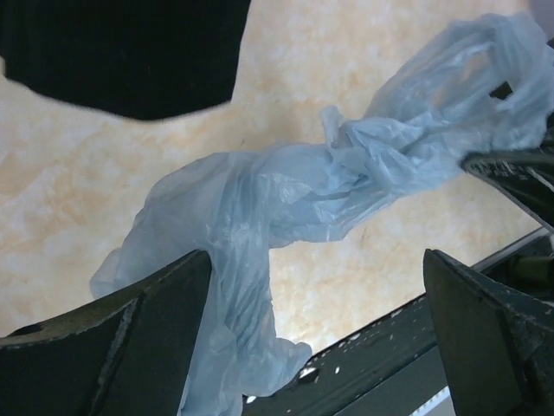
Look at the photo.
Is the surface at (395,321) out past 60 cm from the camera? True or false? False.
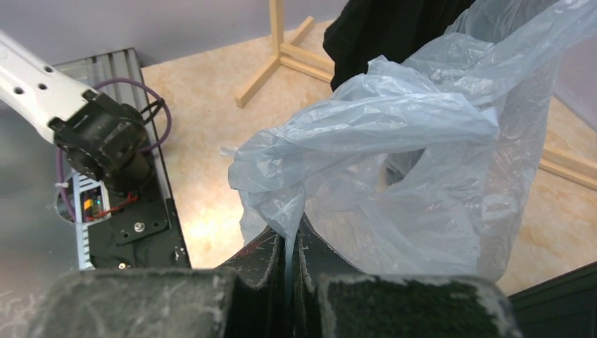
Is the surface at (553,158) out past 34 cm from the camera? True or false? True.
